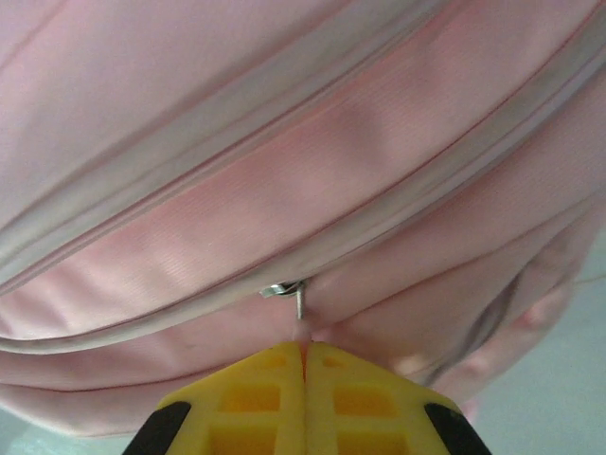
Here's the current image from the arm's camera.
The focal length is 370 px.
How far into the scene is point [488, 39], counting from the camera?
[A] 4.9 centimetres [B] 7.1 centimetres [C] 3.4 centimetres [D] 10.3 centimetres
B
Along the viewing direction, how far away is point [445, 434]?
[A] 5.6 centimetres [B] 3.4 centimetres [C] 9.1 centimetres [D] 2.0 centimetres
A
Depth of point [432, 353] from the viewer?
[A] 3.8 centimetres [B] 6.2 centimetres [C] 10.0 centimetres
C
